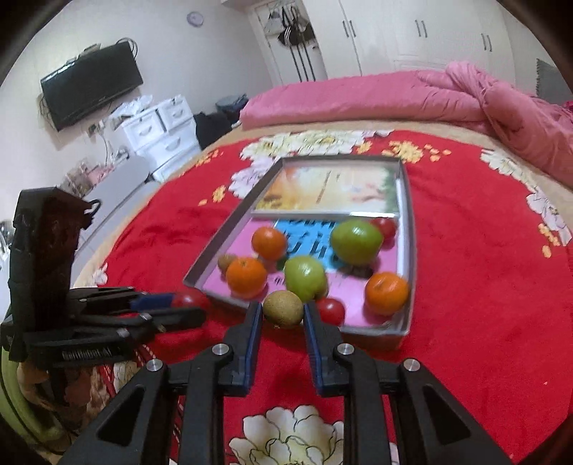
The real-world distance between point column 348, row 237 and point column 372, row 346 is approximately 4 inches.
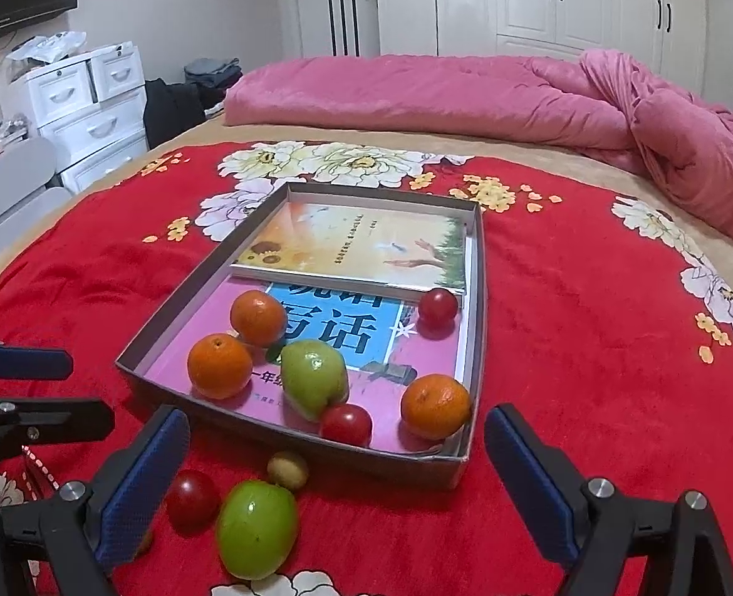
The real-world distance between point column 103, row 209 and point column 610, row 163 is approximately 36 inches.
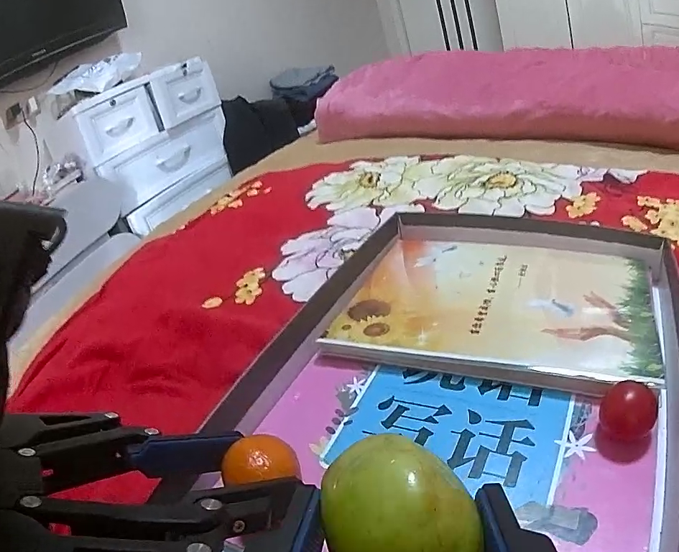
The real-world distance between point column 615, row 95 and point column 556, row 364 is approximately 22 inches.
